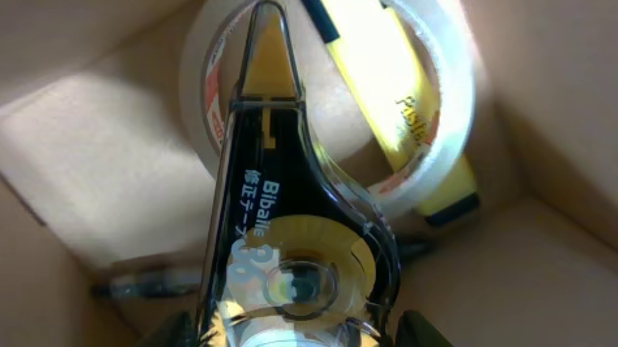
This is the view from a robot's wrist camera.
Would the point at (3, 273) be more than 190 mm from the camera in this shot? Reply YES or NO. Answer: NO
Are the camera and the point at (194, 31) separated by more than 200 mm? Reply YES or NO. Answer: NO
For the log: distance between the point at (74, 169) and the point at (3, 273)? Answer: about 44 mm
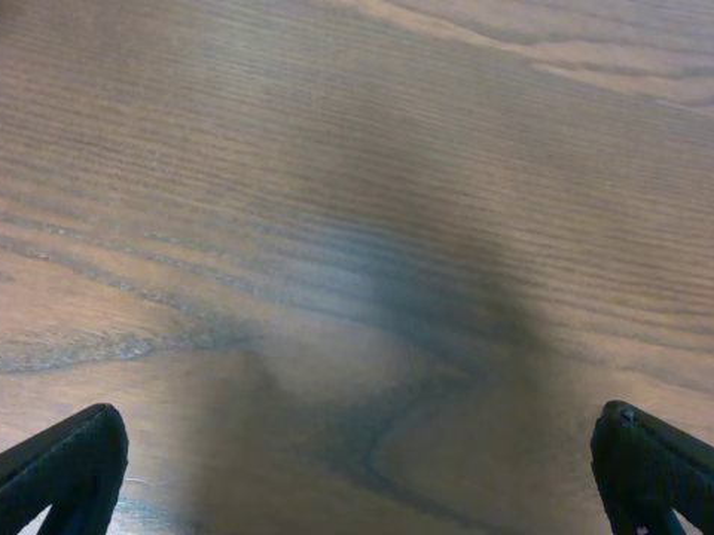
Would the point at (113, 210) be more than 100 mm from the camera in this shot? Reply YES or NO. Answer: YES
Are the camera and the point at (597, 318) separated by more than 100 mm? Reply YES or NO. Answer: YES
For the log: distance between the point at (45, 445) and the point at (113, 210)? Answer: about 128 mm
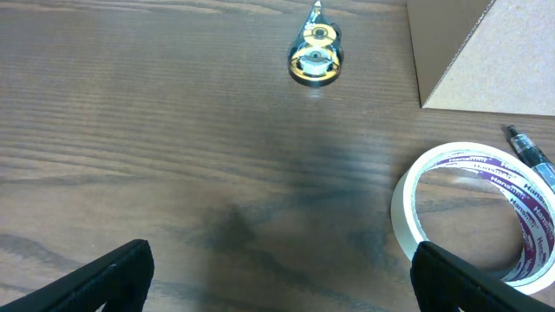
Would the point at (267, 191) be more than 450 mm from the camera in this shot? Reply YES or NO. Answer: NO
Are the camera and the point at (126, 288) separated by more than 120 mm? Reply YES or NO. Answer: NO
For the log: distance between the point at (502, 175) and the point at (502, 269)? Answer: about 57 mm
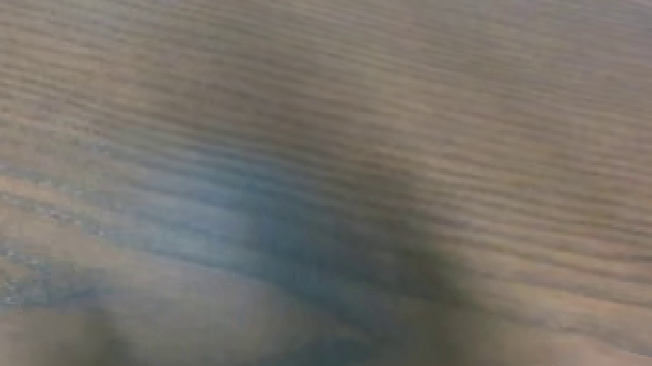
Would the point at (38, 79) be more than 150 mm from the camera in this shot? Reply YES or NO. Answer: YES
Are the camera and the point at (639, 289) separated by more than 450 mm? Reply YES or NO. Answer: NO
For the log: distance between the point at (38, 79) and the point at (639, 289)? Answer: about 217 mm
